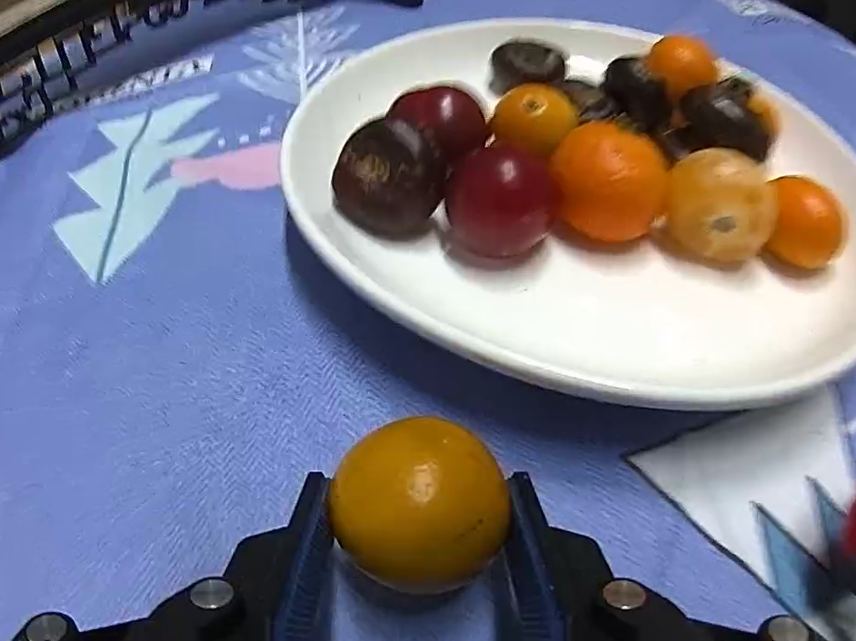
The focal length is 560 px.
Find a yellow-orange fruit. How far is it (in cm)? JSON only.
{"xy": [418, 500], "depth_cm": 9.8}
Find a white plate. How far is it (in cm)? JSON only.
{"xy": [605, 336], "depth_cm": 16.9}
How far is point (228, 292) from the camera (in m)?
0.201
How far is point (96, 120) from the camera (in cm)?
31.6
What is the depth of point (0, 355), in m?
0.192
